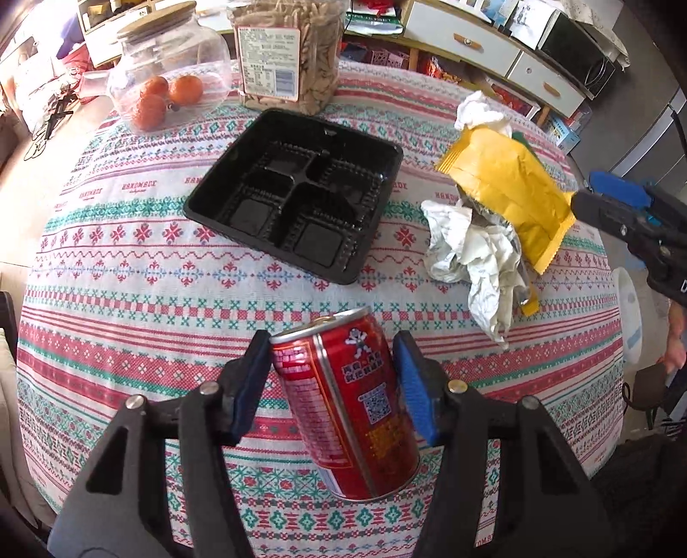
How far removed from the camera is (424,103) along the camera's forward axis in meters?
0.27

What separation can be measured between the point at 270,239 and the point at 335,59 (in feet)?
0.65

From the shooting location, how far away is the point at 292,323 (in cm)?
15.5

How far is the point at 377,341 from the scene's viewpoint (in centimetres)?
9.9

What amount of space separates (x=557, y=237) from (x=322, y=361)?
0.20 meters

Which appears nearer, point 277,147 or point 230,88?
point 277,147

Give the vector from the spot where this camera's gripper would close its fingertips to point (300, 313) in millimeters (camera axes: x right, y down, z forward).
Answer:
(-19, -8, 27)

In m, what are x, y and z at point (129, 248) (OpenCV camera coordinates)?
(-0.155, -0.016, 0.158)

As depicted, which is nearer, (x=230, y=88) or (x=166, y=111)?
(x=166, y=111)

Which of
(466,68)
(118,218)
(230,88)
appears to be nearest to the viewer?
(118,218)

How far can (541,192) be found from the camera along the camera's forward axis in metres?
0.14

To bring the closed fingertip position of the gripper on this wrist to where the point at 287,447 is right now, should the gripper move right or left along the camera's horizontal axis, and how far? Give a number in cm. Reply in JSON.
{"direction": "left", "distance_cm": 2.6}

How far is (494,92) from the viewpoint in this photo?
2.468 feet

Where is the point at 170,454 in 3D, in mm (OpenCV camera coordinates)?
(-102, 116, 112)

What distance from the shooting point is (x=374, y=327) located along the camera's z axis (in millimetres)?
102

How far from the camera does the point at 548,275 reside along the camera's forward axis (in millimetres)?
202

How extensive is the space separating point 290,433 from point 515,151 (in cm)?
23.3

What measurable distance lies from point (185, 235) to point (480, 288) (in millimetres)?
200

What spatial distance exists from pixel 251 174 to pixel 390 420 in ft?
0.60

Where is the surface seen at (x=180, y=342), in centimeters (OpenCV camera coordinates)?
(-9.5, 4.5, 14.2)

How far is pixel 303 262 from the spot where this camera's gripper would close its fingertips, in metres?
0.04

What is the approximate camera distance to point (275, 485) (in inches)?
4.54

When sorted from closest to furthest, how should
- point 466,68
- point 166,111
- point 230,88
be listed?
point 166,111, point 230,88, point 466,68

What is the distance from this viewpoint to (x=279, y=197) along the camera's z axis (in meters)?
0.18

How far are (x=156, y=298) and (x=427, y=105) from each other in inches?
13.69

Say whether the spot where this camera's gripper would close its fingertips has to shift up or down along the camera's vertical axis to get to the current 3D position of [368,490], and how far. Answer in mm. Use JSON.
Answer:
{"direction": "down", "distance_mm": 58}

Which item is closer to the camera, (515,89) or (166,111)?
(166,111)
